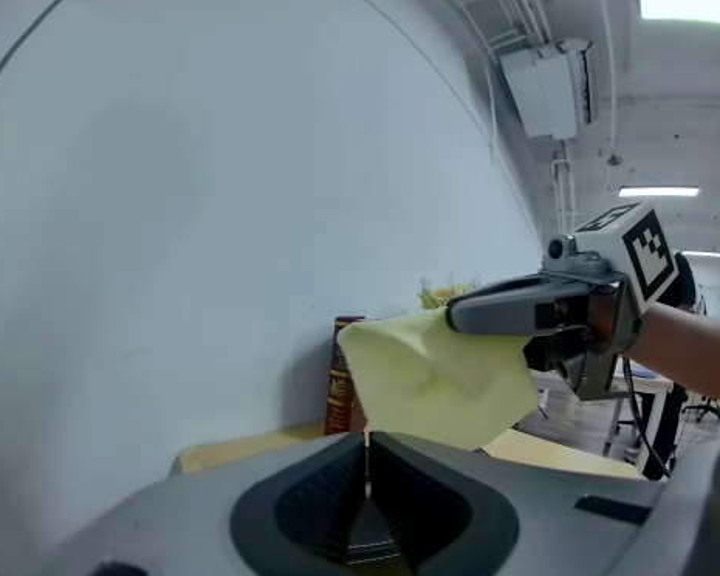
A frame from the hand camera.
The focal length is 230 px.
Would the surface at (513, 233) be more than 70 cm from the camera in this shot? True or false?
True
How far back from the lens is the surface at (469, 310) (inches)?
6.5 in
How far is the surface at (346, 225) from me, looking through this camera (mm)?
496 mm
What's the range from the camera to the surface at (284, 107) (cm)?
39.8 cm
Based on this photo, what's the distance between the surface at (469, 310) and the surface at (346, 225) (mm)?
381 mm
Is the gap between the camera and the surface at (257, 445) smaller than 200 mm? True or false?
False
